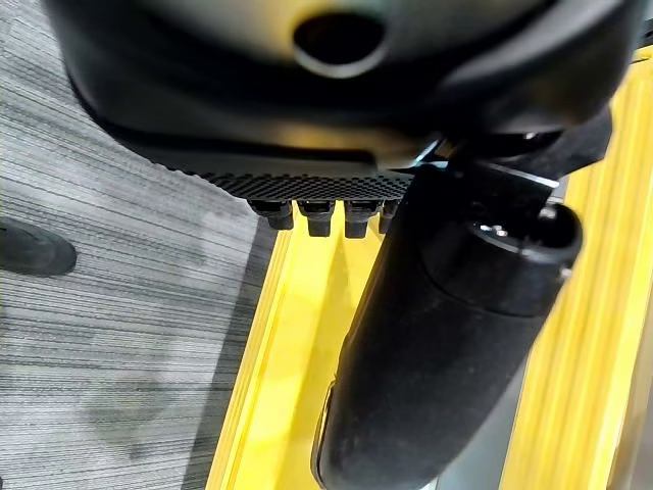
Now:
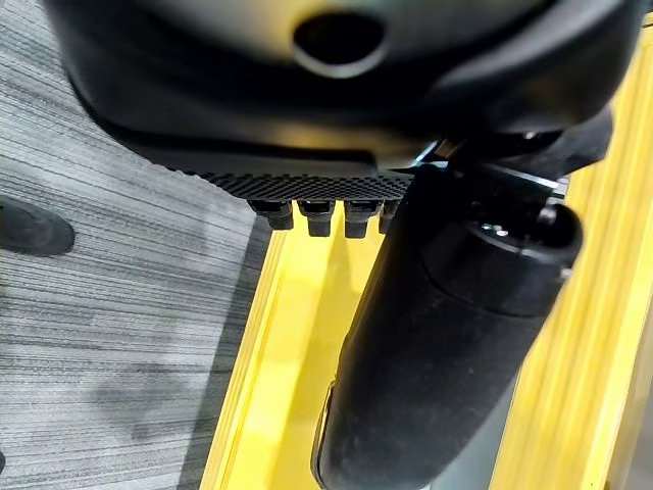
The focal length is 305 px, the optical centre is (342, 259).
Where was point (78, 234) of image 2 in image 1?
[79, 254]
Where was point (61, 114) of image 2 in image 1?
[65, 137]
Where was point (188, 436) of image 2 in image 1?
[187, 455]
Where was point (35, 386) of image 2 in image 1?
[34, 406]
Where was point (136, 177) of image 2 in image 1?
[138, 197]
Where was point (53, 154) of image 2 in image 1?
[56, 176]
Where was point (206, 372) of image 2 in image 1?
[205, 389]
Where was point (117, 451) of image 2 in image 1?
[116, 472]
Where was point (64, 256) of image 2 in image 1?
[66, 276]
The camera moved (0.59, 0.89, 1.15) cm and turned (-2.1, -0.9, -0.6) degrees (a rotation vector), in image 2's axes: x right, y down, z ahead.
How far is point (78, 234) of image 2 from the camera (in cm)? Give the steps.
In image 1: (79, 254)
Lens distortion: small
Without the rotation = (79, 254) rotated by (2.1, 0.9, 0.6) degrees = (87, 240)
Parallax in x = 87 − 78 = 9 px, too small to triangulate
Depth ≈ 46.2 cm
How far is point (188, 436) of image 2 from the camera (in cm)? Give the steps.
In image 1: (187, 455)
Lens distortion: small
Without the rotation = (187, 455) rotated by (2.1, 0.9, 0.6) degrees = (194, 437)
Parallax in x = 194 − 188 = 6 px, too small to triangulate
Depth ≈ 57.3 cm
